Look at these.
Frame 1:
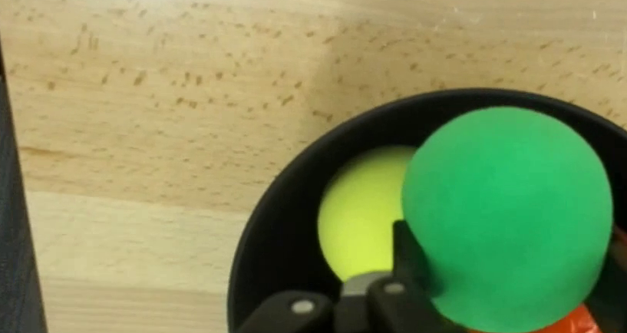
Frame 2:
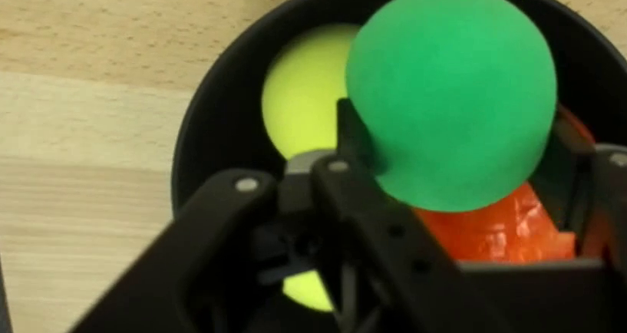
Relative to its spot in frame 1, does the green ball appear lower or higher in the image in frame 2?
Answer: higher
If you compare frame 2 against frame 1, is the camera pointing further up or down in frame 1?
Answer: up
